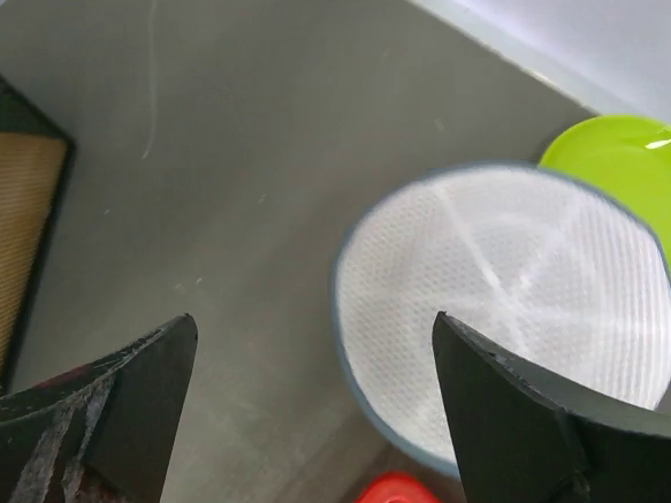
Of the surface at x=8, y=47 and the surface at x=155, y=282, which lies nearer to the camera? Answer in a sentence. Between the surface at x=8, y=47 and the surface at x=155, y=282, the lens is nearest to the surface at x=155, y=282.
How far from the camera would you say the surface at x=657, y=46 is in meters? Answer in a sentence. From the lens, the surface at x=657, y=46 is about 0.358 m away.
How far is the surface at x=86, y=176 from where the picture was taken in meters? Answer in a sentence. The estimated depth of the surface at x=86, y=176 from the camera is 0.395 m.
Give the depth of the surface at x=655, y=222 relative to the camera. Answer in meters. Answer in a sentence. The surface at x=655, y=222 sits 0.365 m from the camera.
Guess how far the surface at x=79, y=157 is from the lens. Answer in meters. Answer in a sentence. The estimated depth of the surface at x=79, y=157 from the camera is 0.400 m.
